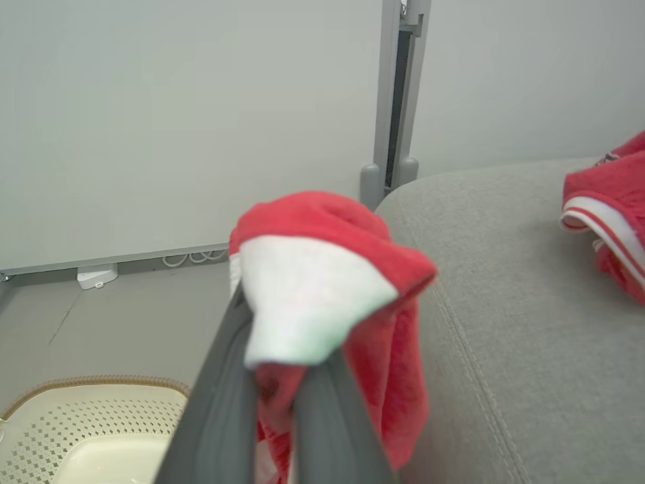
From the camera's viewpoint, the farther of the basket at (73, 424) and the surface at (518, 109) is the surface at (518, 109).
The camera depth at the surface at (637, 148) is 27 cm.
From the viewpoint, the surface at (232, 123) is farther than the surface at (154, 60) by approximately 9 cm.
